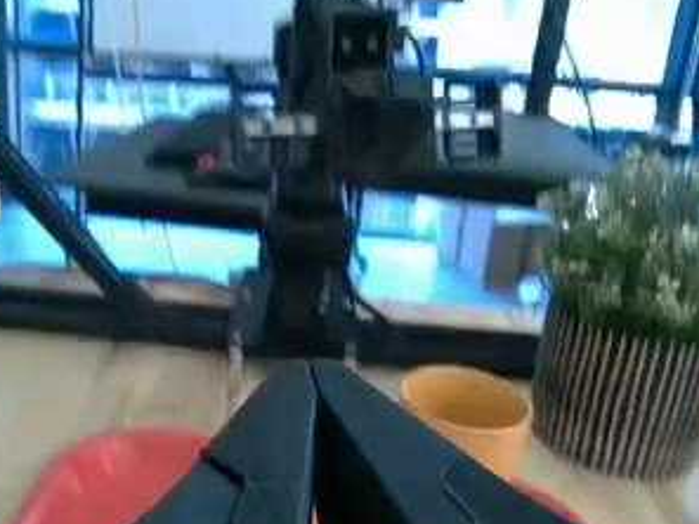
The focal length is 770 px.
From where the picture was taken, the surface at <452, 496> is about 6.9 cm away.
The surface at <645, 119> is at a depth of 360.5 cm.
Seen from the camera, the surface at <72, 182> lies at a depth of 99.9 cm.
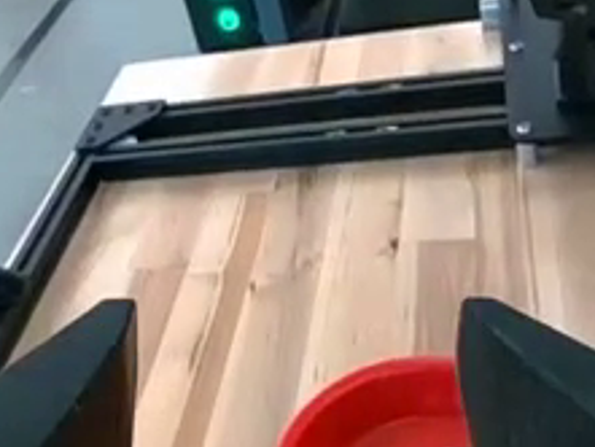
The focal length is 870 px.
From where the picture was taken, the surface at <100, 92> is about 277.2 cm away.
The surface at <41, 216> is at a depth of 61.4 cm.
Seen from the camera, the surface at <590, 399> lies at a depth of 8.0 cm.
